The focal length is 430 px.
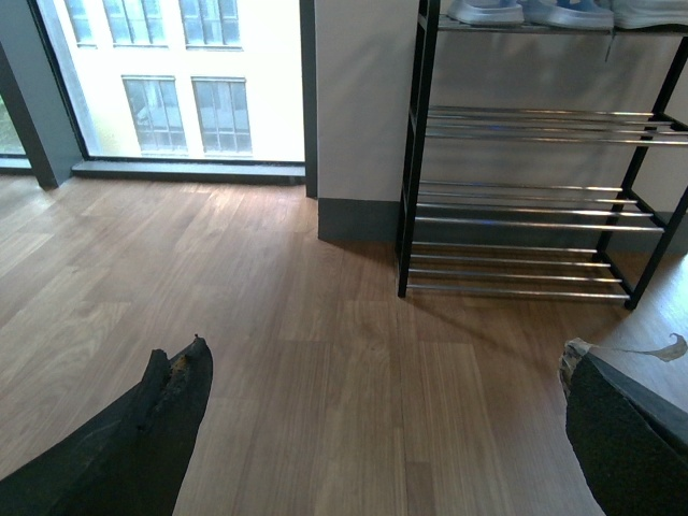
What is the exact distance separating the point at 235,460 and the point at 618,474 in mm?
646

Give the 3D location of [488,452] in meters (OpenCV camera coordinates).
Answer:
(0.221, 0.285, 0.649)

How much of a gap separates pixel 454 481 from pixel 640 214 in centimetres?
76.9

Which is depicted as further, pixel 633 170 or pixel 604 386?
pixel 633 170

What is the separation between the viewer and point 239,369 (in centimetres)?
77.5

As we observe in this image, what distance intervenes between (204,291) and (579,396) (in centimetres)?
94.7

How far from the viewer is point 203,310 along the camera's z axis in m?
0.914

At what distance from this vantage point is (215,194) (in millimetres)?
1409

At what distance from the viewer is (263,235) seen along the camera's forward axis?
3.861 ft

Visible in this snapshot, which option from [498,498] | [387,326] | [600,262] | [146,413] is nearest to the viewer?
[146,413]

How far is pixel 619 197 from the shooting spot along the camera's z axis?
3.451 ft

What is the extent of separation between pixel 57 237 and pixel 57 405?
645 mm

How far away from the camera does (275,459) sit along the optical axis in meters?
0.640

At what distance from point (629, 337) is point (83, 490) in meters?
0.985

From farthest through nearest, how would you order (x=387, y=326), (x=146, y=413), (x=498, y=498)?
1. (x=387, y=326)
2. (x=498, y=498)
3. (x=146, y=413)

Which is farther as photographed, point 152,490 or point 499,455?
point 499,455

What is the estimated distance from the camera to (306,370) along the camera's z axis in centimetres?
77.4

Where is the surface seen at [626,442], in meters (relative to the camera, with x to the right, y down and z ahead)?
(0.052, 0.033, 0.078)

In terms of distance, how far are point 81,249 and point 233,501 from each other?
2.770 feet

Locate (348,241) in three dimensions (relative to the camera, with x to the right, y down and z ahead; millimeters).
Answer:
(14, -62, 1154)

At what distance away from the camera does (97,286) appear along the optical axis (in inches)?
38.98

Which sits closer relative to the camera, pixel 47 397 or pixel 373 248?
pixel 47 397

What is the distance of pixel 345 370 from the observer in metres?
0.775
